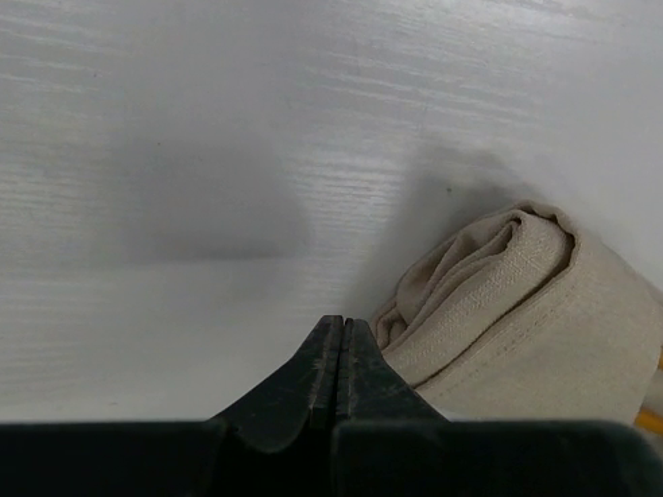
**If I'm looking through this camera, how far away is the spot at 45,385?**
17.0 centimetres

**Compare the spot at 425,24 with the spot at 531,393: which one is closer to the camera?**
the spot at 425,24

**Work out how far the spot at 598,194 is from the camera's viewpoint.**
18.6 centimetres

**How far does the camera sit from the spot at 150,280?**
16.1 centimetres

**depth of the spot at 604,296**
16.7 centimetres

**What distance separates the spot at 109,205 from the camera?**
14.7 centimetres

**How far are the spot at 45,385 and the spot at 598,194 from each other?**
19.9 centimetres

